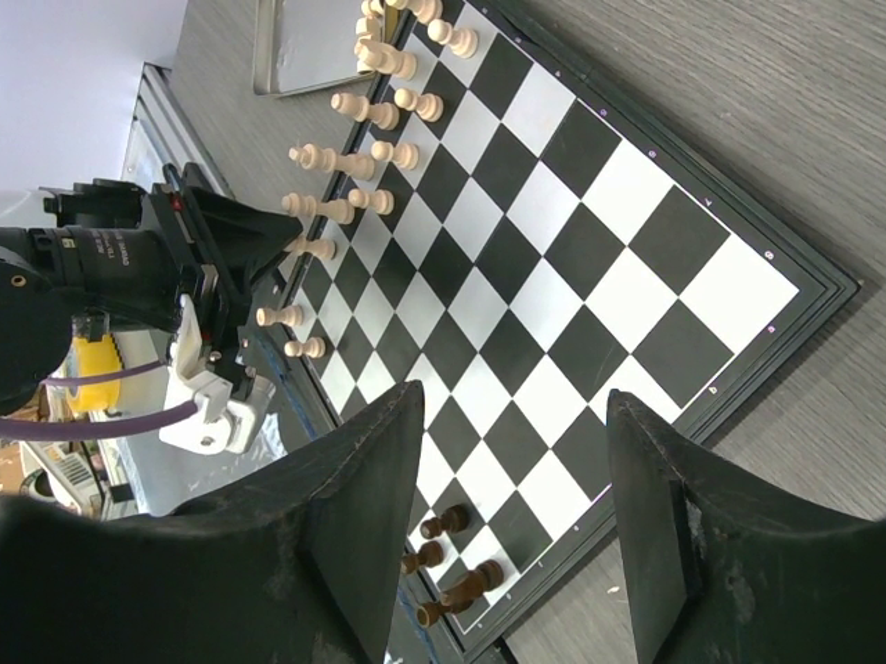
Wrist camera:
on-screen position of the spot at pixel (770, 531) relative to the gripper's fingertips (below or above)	below
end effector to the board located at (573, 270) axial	5.2 in
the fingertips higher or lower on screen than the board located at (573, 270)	lower
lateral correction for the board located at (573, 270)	right
